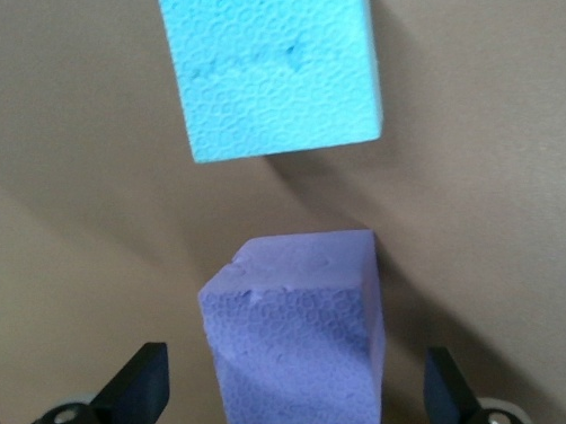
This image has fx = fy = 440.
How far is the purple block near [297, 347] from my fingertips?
~1.7 centimetres
